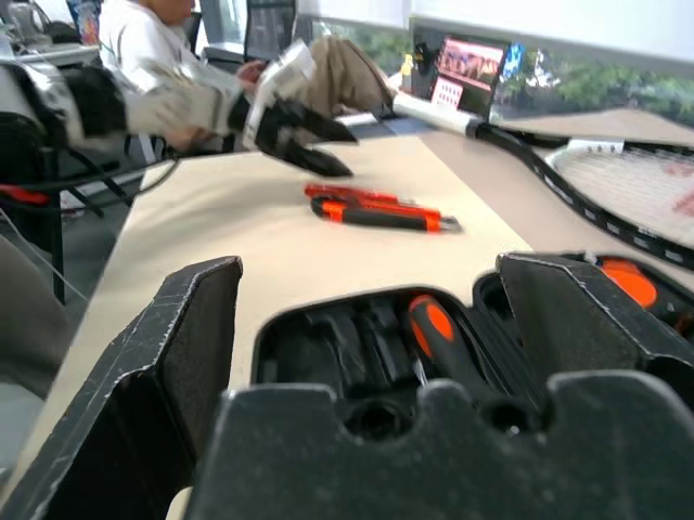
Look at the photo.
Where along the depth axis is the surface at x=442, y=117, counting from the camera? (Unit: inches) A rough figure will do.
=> 25
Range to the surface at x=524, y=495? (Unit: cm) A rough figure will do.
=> 4
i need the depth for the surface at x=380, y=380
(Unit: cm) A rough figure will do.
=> 25
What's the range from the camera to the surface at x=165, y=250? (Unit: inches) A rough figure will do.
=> 16
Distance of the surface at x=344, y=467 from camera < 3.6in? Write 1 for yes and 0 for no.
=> 1
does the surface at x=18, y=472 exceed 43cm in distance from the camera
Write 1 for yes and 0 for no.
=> 0
